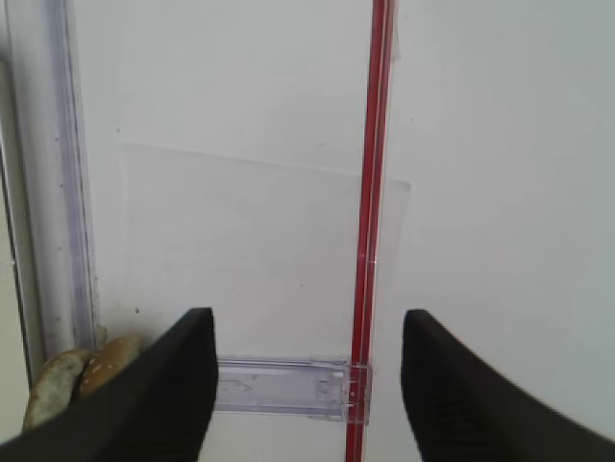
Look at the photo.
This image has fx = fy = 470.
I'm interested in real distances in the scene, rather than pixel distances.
<question>What's the spatial distance between the spot at pixel (x=472, y=366) and the spot at pixel (x=289, y=55)?</question>
<answer>19.2 centimetres</answer>
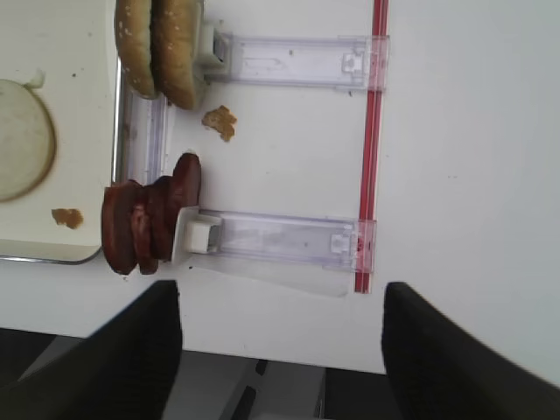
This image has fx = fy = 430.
<question>What's the spatial distance between the spot at pixel (x=337, y=80) and the spot at pixel (x=275, y=301)?</question>
<answer>17.0 centimetres</answer>
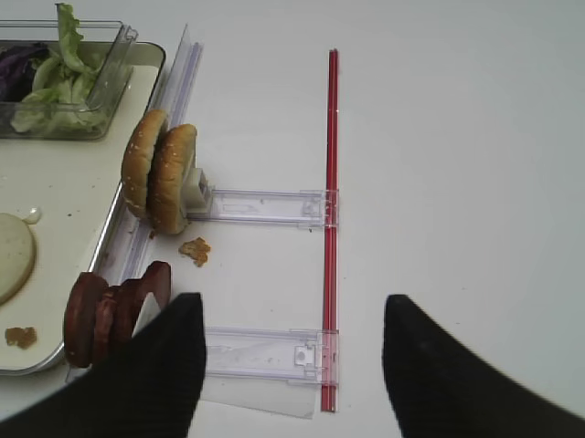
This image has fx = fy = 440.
<question>What's the spatial distance between the spot at pixel (x=329, y=286) and the spot at pixel (x=503, y=205)?</question>
<answer>17.5 centimetres</answer>
